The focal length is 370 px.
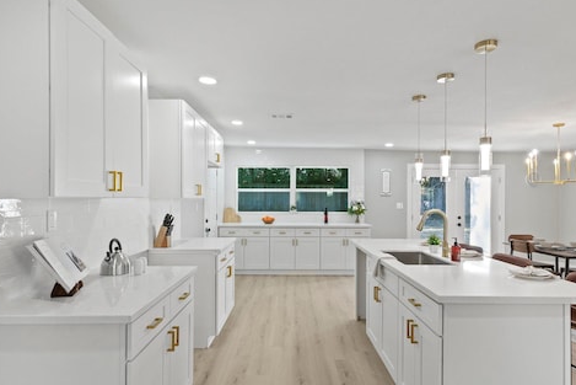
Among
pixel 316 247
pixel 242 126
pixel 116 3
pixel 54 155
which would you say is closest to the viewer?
pixel 54 155

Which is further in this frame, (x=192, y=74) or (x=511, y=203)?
(x=511, y=203)

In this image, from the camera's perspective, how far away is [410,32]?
7.04 feet

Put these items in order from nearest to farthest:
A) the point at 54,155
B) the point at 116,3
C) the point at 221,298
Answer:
1. the point at 54,155
2. the point at 116,3
3. the point at 221,298

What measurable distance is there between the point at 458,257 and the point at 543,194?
6.12 meters

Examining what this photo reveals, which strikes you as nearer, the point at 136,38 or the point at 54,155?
the point at 54,155

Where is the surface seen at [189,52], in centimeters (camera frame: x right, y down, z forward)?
(-66, -95, 250)

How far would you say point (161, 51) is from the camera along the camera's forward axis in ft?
8.17

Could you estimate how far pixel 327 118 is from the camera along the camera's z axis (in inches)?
178

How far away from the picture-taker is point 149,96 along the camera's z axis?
137 inches

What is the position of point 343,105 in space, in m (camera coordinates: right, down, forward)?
(0.59, -0.92, 3.87)

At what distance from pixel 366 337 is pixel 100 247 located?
2.56 metres

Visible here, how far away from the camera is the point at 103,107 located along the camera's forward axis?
75.2 inches

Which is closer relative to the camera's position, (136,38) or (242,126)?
(136,38)

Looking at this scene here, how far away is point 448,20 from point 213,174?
15.2 ft

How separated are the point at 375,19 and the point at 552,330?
1848mm

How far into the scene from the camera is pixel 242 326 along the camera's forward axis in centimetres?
395

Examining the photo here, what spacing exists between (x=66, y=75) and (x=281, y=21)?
110 cm

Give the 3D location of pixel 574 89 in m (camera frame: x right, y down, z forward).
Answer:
(2.51, -0.90, 3.17)

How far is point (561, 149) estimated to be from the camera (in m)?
6.92

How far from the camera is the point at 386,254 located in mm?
3229

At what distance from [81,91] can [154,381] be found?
1.42 m

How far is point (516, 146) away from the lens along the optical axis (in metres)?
6.72
